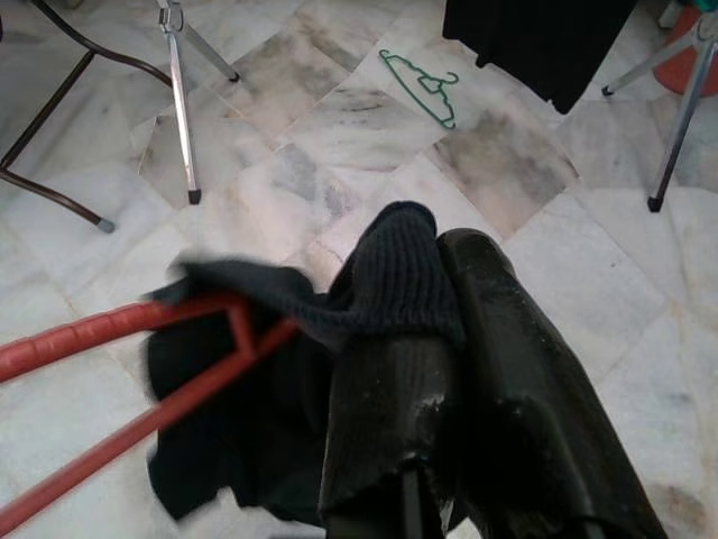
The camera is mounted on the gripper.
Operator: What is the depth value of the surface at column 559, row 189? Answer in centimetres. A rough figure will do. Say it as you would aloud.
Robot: One hundred six centimetres.
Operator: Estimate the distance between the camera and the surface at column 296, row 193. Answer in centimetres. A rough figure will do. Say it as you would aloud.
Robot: One hundred four centimetres.
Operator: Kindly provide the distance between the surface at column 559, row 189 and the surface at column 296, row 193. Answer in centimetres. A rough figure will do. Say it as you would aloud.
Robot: Sixty-one centimetres.
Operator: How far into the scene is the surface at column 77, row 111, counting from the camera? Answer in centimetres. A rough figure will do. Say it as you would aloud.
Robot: One hundred fifteen centimetres.
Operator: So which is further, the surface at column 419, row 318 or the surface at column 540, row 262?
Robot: The surface at column 540, row 262.
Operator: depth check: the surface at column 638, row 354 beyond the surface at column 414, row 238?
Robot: Yes.
